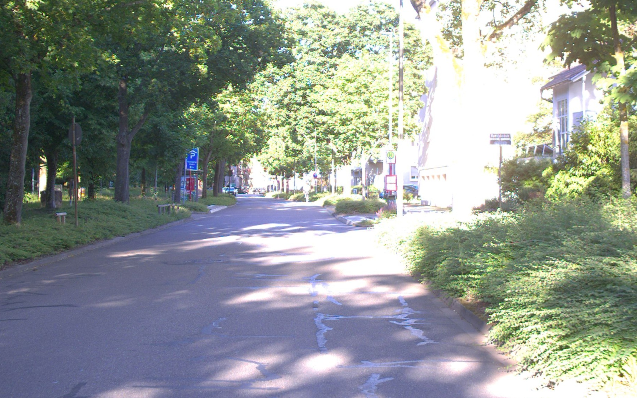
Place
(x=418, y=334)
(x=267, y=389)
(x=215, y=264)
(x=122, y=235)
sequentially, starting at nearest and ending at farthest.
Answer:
(x=267, y=389)
(x=418, y=334)
(x=215, y=264)
(x=122, y=235)

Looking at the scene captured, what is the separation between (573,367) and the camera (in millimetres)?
8974

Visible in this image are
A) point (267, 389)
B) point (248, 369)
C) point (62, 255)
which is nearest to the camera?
point (267, 389)

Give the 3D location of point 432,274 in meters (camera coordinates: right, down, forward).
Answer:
(1.82, 1.20, 19.30)

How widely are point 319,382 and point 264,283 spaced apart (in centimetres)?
943

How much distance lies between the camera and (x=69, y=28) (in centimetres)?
2801

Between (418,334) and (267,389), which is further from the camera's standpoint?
(418,334)

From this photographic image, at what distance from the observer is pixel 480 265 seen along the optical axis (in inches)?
543

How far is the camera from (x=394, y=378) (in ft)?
32.2

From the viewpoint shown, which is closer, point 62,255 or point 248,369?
point 248,369

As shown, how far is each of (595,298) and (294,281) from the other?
1015cm

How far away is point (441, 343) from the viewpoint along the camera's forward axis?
473 inches

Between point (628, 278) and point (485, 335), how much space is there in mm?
3271

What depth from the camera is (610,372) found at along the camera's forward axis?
8697mm

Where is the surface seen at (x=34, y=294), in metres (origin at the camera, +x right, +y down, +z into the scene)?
(-4.08, 1.37, 17.42)

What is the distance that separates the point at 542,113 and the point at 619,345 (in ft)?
212

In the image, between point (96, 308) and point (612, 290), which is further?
point (96, 308)

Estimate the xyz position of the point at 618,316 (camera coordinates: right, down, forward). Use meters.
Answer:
(2.21, 0.86, 8.97)

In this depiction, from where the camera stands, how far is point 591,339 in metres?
9.11

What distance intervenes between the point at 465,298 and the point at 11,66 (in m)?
17.9

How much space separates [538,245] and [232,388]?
207 inches

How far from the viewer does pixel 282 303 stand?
15878 millimetres

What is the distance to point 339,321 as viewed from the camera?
1377 centimetres
